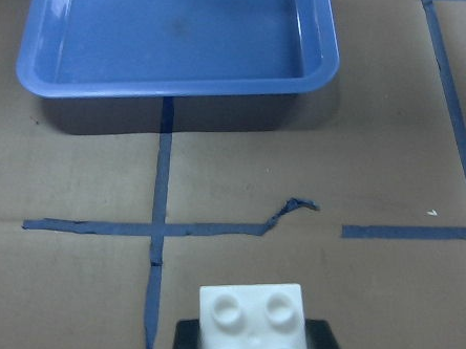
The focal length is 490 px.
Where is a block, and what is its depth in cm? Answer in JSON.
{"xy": [252, 324], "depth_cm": 14.4}
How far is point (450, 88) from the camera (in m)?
0.41
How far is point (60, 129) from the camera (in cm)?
40.2
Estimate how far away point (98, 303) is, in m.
0.33
